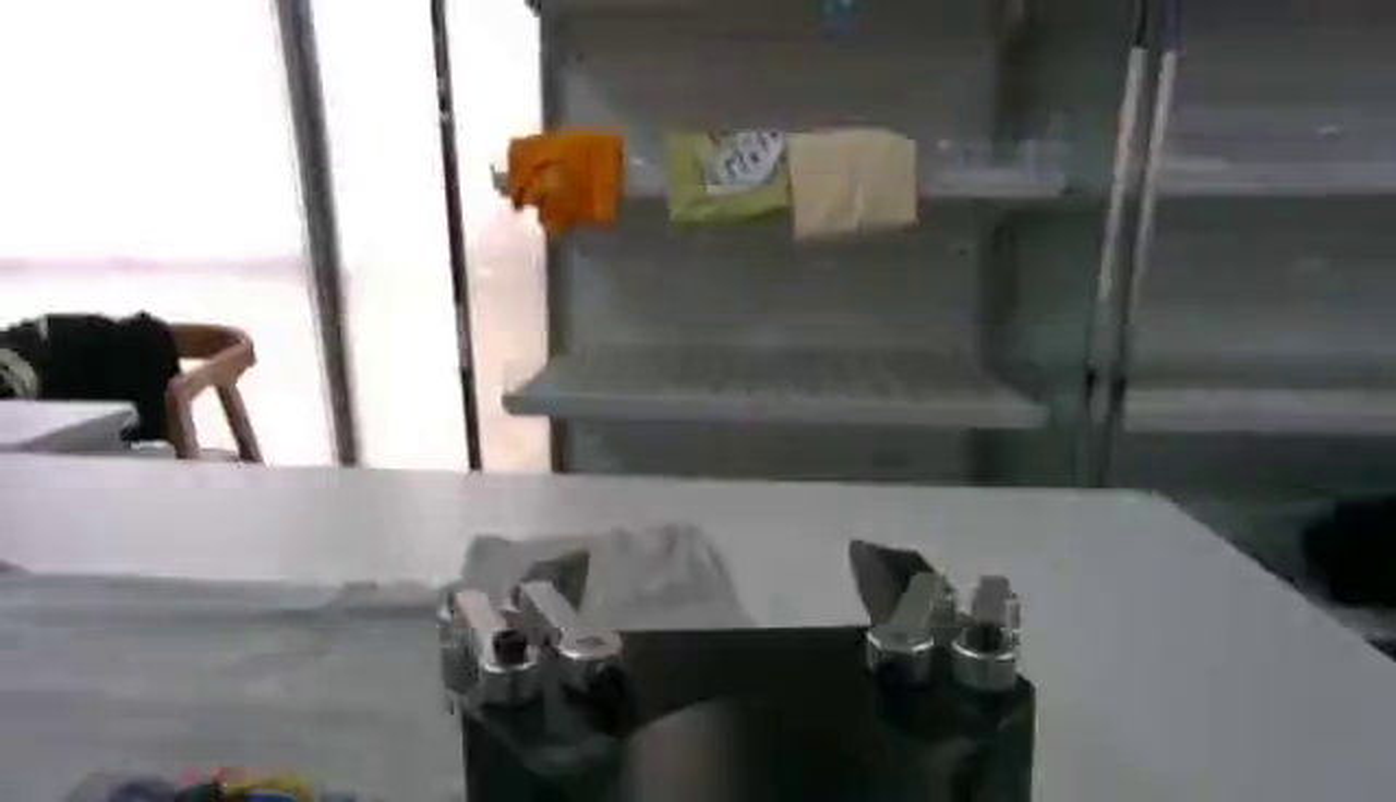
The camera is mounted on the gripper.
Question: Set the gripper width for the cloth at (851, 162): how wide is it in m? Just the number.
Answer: 0.185

